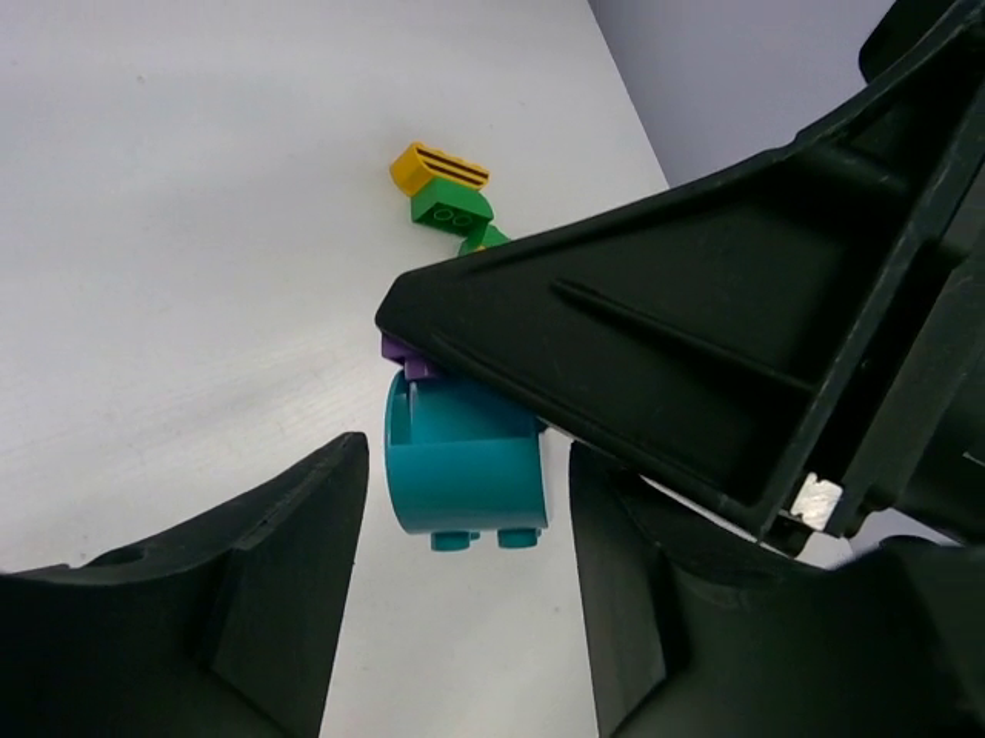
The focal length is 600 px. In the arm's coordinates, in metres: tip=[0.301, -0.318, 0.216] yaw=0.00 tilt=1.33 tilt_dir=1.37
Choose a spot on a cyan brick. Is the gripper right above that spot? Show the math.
Cyan brick: pixel (462, 477)
Spot straight below the gripper: (464, 446)
Error right in the image: about -0.016 m
Error up in the image: about -0.014 m
Image right, in the arm's axes = (cos(yaw), sin(yaw)) = (cos(0.00), sin(0.00)) = (1.000, 0.000)
Image up, in the arm's axes = (-sin(yaw), cos(yaw)) = (0.000, 1.000)
Move = error right * image right + error up * image up = -0.016 * (1.000, 0.000) + (-0.014) * (0.000, 1.000) = (-0.016, -0.014) m
Target = tip + move = (0.301, -0.318) + (-0.016, -0.014) = (0.285, -0.332) m
Distance to move = sqrt((-0.016)^2 + (-0.014)^2) = 0.021 m
Lined up (within 0.02 m)? 0.021 >= 0.02, so no
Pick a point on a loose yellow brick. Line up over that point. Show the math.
Loose yellow brick: pixel (439, 165)
Spot straight below the gripper: (464, 446)
Error right in the image: about 0.085 m (as if seen from straight overhead; perspective puts the point's pixel left of the landing spot)
Error up in the image: about 0.234 m
Image right, in the arm's axes = (cos(yaw), sin(yaw)) = (cos(0.00), sin(0.00)) = (1.000, 0.000)
Image up, in the arm's axes = (-sin(yaw), cos(yaw)) = (0.000, 1.000)
Move = error right * image right + error up * image up = 0.085 * (1.000, 0.000) + 0.234 * (0.000, 1.000) = (0.085, 0.234) m
Target = tip + move = (0.301, -0.318) + (0.085, 0.234) = (0.386, -0.084) m
Distance to move = sqrt(0.085^2 + 0.234^2) = 0.249 m
Lined up already (within 0.02 m)? 0.249 >= 0.02, so no
